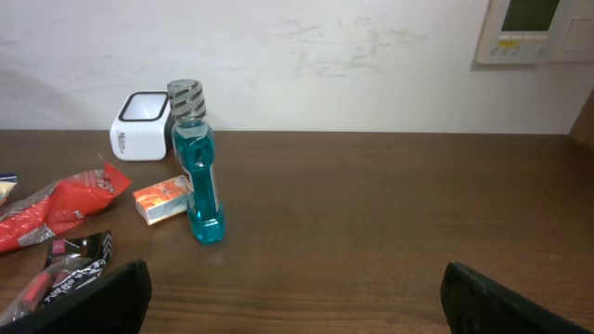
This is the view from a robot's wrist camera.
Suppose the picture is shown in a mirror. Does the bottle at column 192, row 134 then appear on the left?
no

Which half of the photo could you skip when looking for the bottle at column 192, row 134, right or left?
right

